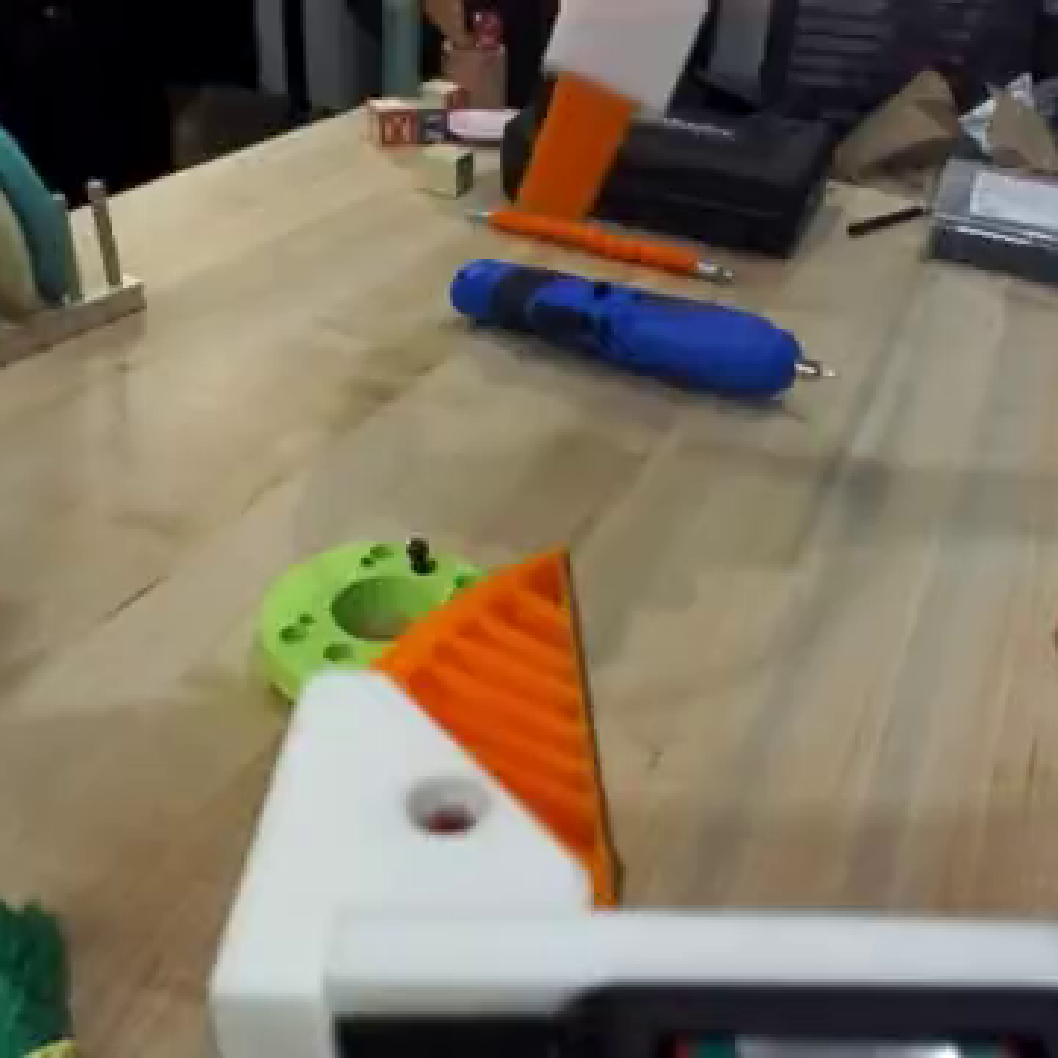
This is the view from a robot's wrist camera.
How far is the blue screwdriver @ (624, 330) located from the plate rack @ (42, 333)?
(A) 0.312 meters (B) 0.606 meters (C) 2.283 meters (D) 1.176 meters

A

farther from camera: the small dark screw or the blue screwdriver?
(A) the small dark screw (B) the blue screwdriver

B

How wide is the blue screwdriver from the gripper's point of view?
(A) 0.065 meters (B) 0.045 meters

B

What is the longest dimension of the blue screwdriver?
(A) 0.103 meters (B) 0.148 meters (C) 0.211 meters (D) 0.072 meters

C

I'd like the distance from the camera to the plate rack.
(A) 0.290 meters (B) 0.571 meters

B

